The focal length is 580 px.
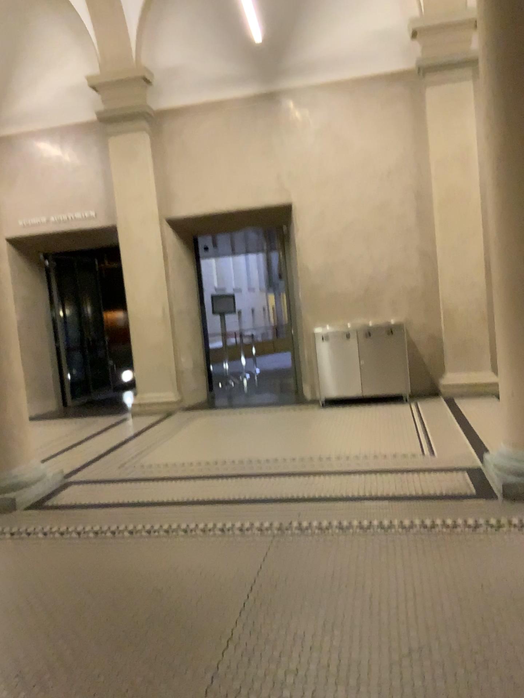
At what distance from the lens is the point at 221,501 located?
4.32 m

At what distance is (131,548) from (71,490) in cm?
134

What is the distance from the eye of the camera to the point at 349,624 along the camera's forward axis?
255 cm

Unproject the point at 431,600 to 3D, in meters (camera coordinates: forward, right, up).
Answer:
(2.68, 0.78, -1.19)

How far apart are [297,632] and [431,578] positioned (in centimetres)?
78

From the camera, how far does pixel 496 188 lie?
3.88m

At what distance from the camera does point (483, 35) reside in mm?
3908

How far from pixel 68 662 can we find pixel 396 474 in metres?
2.81

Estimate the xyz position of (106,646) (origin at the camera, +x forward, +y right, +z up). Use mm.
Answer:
(2549, -674, -1332)

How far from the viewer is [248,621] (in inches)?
104

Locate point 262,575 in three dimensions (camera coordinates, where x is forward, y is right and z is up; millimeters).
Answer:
(3086, 6, -1238)

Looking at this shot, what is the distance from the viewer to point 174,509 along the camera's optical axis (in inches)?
166

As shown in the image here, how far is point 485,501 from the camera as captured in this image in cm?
384

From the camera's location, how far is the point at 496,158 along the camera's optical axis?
384cm

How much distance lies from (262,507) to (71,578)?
1.38 meters

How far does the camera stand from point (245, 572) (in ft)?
10.3
